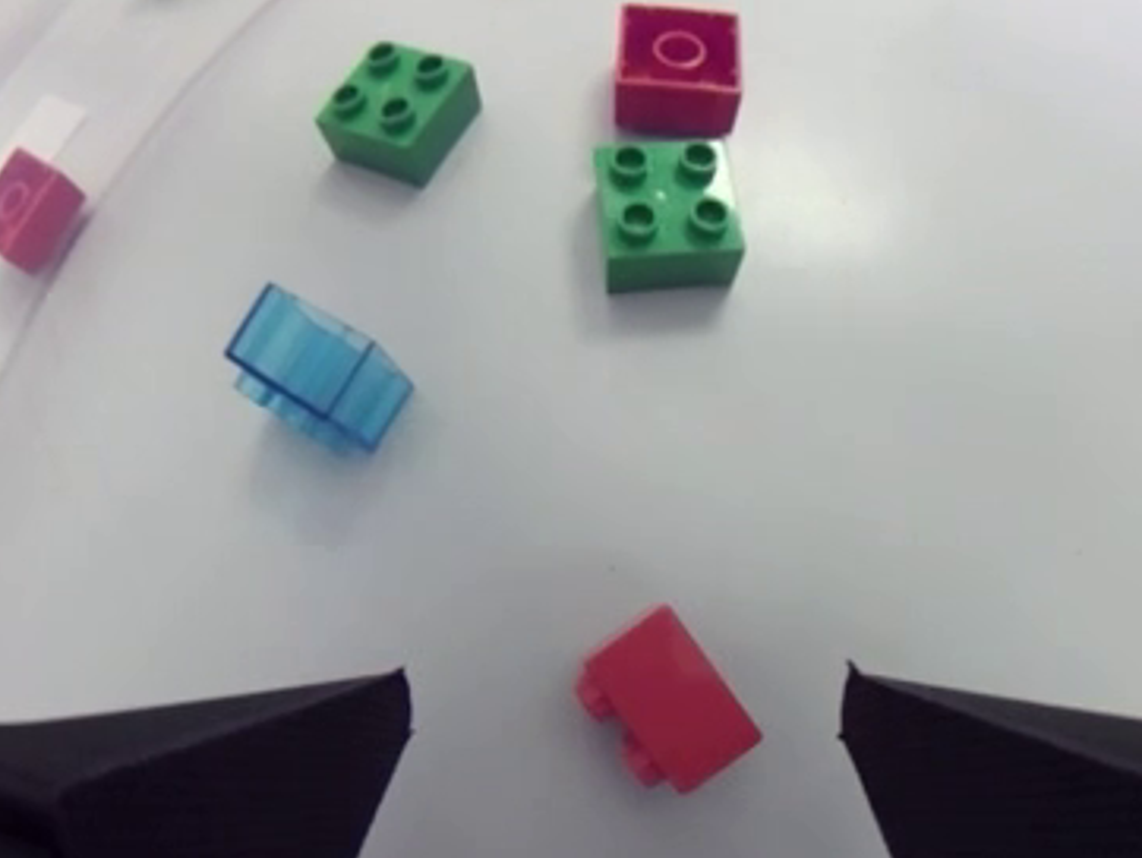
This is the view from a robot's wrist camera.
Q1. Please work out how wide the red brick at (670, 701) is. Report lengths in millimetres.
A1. Approximately 22 millimetres

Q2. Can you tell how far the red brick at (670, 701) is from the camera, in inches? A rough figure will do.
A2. Approximately 5 inches

